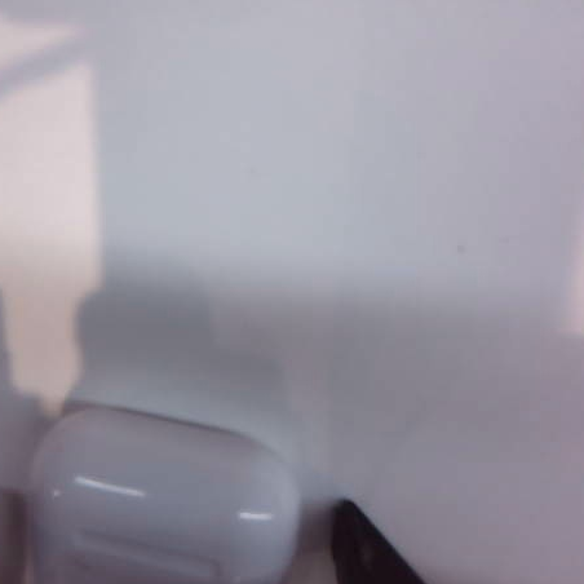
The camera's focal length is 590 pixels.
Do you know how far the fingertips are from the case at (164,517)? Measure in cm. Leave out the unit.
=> 0.9
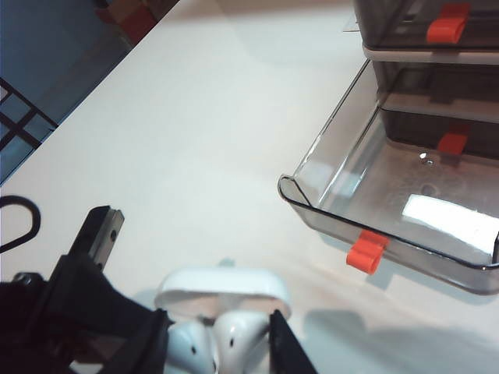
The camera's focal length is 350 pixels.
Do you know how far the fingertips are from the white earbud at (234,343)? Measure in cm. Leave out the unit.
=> 1.0
